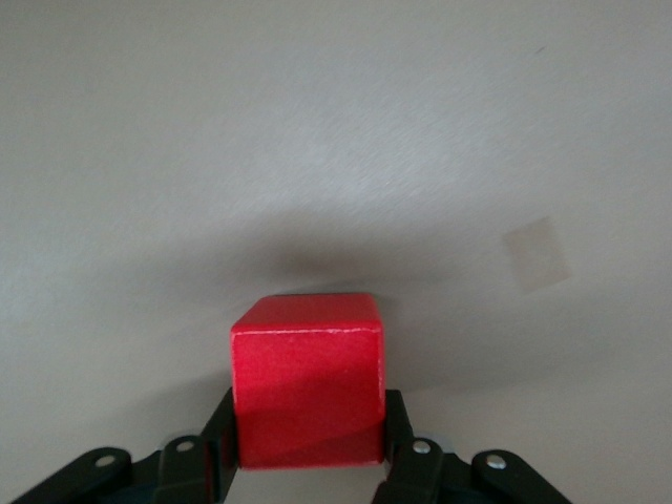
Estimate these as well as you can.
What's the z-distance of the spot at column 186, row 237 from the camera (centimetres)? 18.0 centimetres
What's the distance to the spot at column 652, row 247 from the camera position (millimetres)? 182 millimetres
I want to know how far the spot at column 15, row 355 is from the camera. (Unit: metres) 0.186 metres
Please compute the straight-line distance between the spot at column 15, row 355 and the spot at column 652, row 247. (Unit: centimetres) 29.4 centimetres
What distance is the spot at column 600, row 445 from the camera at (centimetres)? 19.1 centimetres
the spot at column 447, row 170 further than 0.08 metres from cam yes
